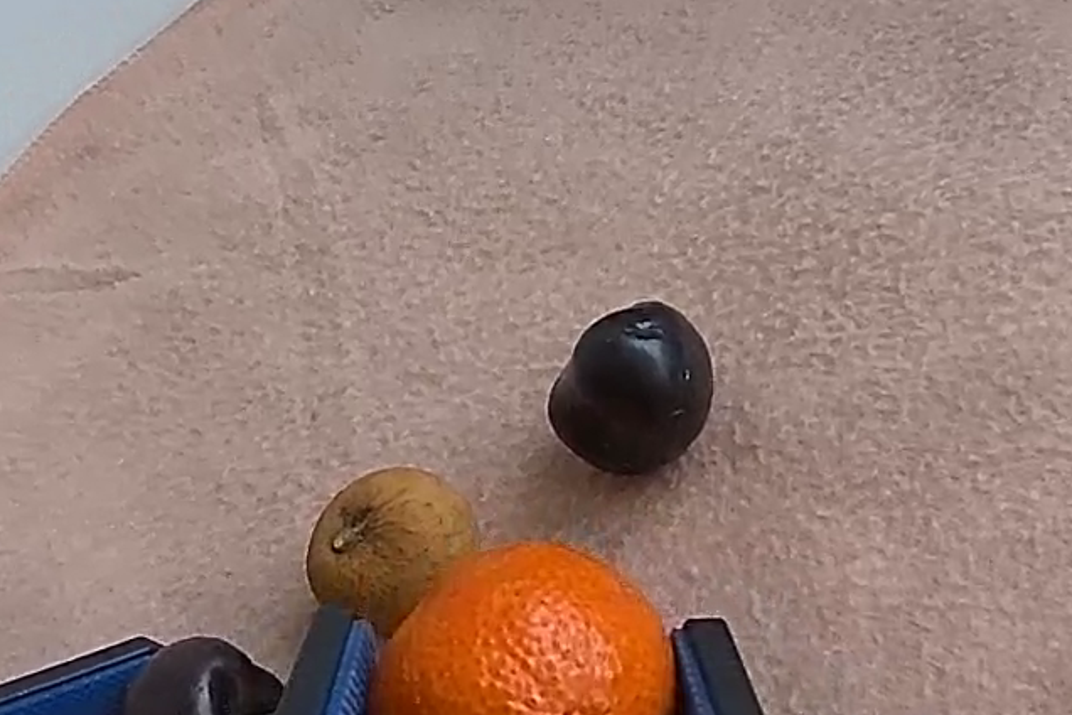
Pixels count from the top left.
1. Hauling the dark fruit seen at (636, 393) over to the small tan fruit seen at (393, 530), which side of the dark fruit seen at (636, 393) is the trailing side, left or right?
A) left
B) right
B
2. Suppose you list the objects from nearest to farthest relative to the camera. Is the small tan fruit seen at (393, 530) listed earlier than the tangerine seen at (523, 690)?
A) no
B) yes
A
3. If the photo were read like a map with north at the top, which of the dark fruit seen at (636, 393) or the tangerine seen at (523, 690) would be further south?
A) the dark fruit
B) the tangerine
B
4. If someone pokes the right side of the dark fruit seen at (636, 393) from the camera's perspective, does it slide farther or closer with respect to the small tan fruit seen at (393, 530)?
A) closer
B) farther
A
